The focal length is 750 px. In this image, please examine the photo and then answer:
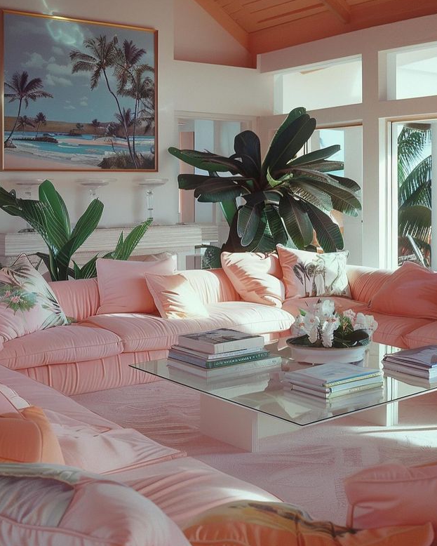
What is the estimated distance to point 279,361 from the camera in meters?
3.71

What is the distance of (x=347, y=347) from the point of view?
365 cm

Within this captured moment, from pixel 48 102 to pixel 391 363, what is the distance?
4354mm

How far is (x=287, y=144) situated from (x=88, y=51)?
2037mm

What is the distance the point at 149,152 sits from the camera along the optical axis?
7.31 meters

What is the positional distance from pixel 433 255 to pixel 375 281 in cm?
124

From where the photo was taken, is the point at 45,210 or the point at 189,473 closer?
the point at 189,473

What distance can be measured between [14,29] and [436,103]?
12.1 feet

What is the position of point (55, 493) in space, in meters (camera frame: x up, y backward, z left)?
(-0.33, -1.12, 0.25)

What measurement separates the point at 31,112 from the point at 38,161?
16.8 inches

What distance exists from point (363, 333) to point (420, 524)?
2489 millimetres

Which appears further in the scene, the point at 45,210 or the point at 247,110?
the point at 247,110

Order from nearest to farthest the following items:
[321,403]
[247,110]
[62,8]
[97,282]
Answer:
1. [321,403]
2. [97,282]
3. [62,8]
4. [247,110]

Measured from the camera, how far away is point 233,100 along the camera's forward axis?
25.9ft

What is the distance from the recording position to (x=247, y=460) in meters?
3.49

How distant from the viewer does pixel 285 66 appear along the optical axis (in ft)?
25.3

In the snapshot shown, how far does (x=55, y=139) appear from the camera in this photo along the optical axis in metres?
6.76

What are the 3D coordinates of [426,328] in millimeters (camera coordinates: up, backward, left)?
(-348, -4669, -1298)

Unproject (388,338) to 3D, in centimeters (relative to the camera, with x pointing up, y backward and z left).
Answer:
(-42, -484, -110)

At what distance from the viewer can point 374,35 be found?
6.78m

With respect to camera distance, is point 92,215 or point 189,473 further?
point 92,215

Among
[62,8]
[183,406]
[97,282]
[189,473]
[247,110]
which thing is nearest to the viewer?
[189,473]

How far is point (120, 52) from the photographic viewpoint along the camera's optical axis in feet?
23.1
